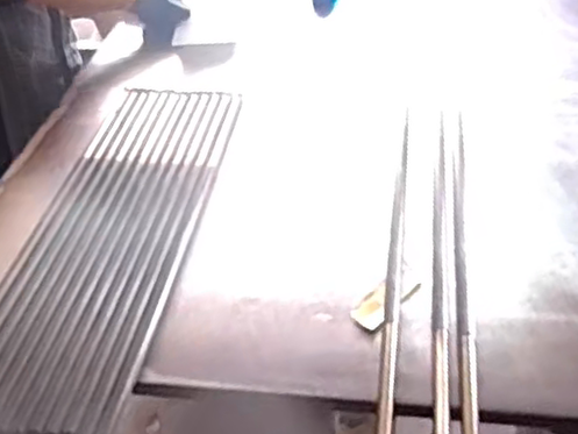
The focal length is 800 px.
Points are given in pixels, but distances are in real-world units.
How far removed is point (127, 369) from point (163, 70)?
3.031ft

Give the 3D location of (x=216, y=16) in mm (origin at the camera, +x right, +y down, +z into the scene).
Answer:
(-174, -480, 1909)

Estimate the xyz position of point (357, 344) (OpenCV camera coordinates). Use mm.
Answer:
(82, 153, 964)

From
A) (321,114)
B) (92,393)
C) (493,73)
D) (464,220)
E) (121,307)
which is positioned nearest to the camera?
(92,393)

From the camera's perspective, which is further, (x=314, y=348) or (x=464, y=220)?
(x=464, y=220)

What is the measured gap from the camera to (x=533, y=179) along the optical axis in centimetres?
125.3

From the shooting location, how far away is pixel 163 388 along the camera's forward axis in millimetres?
926

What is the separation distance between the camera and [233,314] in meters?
1.022

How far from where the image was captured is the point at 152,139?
1.379 metres

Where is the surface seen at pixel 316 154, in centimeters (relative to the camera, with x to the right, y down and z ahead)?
(4.7, -10.7, 136.8)

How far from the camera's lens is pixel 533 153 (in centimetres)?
131.7

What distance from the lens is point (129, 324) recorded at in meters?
1.012

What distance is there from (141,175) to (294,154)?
26.3 centimetres

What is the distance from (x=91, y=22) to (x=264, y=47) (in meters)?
1.235

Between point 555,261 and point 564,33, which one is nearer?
point 555,261

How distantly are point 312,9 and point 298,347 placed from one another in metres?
1.239

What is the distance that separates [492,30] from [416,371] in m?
1.104

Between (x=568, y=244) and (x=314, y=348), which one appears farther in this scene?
(x=568, y=244)

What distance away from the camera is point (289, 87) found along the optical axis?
160.7 cm

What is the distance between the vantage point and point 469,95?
147.1cm

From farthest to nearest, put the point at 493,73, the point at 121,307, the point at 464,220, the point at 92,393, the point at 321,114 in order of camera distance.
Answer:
1. the point at 493,73
2. the point at 321,114
3. the point at 464,220
4. the point at 121,307
5. the point at 92,393

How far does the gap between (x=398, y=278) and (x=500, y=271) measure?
13.3 centimetres

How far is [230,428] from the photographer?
1.515m
